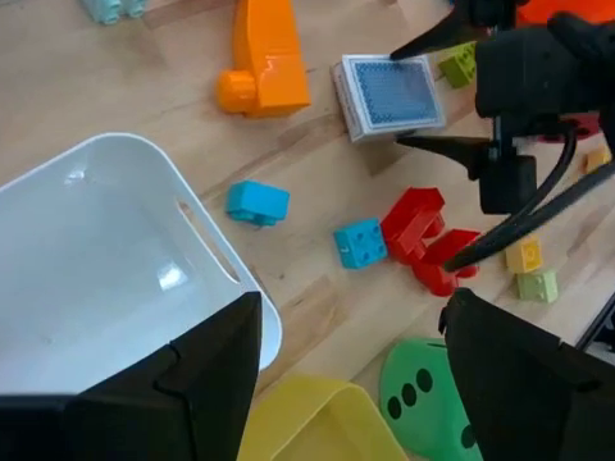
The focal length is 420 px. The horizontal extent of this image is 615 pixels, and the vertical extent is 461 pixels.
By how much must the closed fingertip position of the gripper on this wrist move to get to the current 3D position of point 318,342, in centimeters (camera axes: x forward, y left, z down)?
(21.5, 0.3, 6.8)

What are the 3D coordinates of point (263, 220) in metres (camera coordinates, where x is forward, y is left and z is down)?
(0.279, 0.029, -0.006)

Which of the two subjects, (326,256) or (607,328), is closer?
(326,256)

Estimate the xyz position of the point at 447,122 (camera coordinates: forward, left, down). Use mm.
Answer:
(399, -136, -105)

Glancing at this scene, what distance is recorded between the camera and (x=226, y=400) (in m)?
0.076

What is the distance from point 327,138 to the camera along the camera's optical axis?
0.332 metres

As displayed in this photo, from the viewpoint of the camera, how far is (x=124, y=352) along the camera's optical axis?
0.255 metres

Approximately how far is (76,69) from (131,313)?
0.150 meters

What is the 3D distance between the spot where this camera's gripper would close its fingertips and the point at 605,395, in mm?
61

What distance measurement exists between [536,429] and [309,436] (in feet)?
0.925

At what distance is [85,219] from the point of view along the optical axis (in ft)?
0.810

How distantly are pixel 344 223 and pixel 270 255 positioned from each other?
0.069m

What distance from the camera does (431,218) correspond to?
342 mm

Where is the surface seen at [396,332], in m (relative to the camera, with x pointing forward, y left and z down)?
(0.361, -0.078, 0.089)

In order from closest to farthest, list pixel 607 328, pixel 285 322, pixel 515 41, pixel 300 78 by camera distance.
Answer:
1. pixel 515 41
2. pixel 300 78
3. pixel 285 322
4. pixel 607 328

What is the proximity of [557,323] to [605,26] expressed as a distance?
35.2 cm

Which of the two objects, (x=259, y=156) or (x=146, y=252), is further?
(x=259, y=156)

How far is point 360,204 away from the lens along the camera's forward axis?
346mm

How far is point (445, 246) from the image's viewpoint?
1.195ft

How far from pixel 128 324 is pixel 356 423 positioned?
0.173 meters

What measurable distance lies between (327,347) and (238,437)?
0.250 meters

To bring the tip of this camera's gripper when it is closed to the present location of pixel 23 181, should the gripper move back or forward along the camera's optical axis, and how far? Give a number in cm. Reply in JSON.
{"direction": "forward", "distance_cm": 5.9}

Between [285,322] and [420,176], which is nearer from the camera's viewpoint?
[285,322]

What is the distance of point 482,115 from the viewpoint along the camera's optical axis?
25.2 centimetres

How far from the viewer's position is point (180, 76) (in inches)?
10.95

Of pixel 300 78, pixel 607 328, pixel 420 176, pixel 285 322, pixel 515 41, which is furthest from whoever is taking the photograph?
pixel 607 328

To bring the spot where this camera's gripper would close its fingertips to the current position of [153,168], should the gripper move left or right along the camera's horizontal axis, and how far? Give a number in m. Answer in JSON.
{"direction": "left", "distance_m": 0.089}
